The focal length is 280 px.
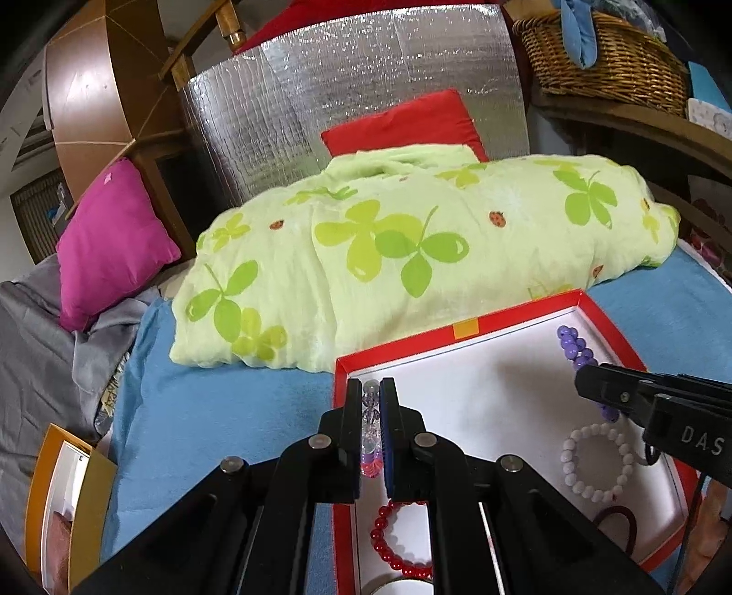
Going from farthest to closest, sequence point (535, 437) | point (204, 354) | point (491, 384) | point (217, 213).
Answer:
point (217, 213), point (204, 354), point (491, 384), point (535, 437)

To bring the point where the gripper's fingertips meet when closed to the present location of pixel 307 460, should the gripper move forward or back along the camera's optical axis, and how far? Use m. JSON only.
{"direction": "back", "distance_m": 0.061}

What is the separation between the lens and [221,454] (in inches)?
9.62

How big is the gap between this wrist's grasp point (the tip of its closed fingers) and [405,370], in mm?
137

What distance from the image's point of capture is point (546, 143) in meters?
0.68

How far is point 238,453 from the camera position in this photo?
24.1cm

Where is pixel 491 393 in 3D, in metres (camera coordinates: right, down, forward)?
(0.106, 0.067, 0.214)

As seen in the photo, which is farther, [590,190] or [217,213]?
[217,213]

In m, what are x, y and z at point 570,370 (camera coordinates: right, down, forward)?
(0.183, 0.051, 0.198)

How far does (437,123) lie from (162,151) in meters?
0.78

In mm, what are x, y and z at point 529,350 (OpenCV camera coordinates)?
(153, 34, 230)

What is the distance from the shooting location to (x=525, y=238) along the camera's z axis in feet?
0.80

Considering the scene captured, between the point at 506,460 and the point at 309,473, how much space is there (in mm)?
55

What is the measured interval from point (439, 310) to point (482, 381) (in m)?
0.08

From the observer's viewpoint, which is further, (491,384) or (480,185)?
(480,185)

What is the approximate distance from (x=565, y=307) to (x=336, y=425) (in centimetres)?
26.7

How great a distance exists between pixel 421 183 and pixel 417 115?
1.606 feet

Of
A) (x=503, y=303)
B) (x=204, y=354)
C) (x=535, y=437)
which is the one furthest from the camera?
(x=204, y=354)

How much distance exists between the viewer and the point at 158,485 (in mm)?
219

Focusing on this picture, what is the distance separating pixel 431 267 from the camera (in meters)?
0.26

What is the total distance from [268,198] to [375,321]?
28.1cm

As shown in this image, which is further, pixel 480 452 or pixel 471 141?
pixel 471 141

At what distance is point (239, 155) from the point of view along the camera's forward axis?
69.6cm

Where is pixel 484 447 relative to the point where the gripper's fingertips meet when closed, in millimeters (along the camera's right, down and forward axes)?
(90, 66, 52)

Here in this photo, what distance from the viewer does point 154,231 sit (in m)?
0.48

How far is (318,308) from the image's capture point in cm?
27.7

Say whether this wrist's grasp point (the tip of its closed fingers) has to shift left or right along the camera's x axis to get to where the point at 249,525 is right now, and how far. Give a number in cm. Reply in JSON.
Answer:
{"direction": "left", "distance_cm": 3.0}
